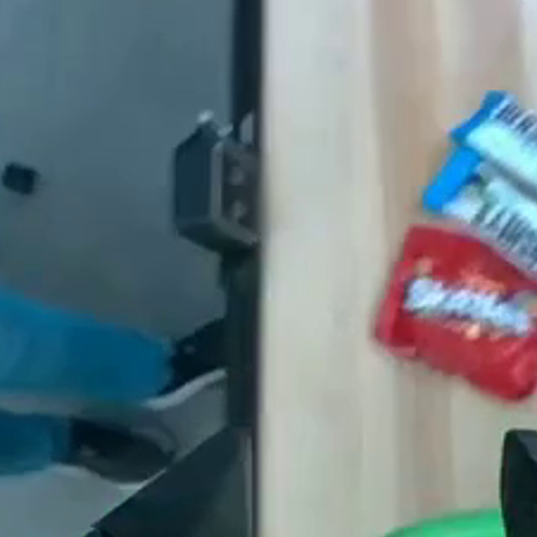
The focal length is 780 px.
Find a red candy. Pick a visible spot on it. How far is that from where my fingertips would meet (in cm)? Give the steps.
Where the fingertips would meet: at (399, 473), depth ≈ 10.9 cm
Red candy: at (466, 319), depth ≈ 36.1 cm
Ahead = object depth - fingertip depth = 36.1 - 10.9 = 25.2 cm
Right of the fingertips ≈ 5.6 cm
Down from the fingertips ≈ -2.9 cm
Total distance = sqrt(ahead^2 + right^2 + down^2) = sqrt(25.2^2 + 5.6^2 + (-2.9)^2) = 26.0 cm
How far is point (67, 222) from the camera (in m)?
1.504
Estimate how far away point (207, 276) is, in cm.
138.1
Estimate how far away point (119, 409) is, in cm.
135.3
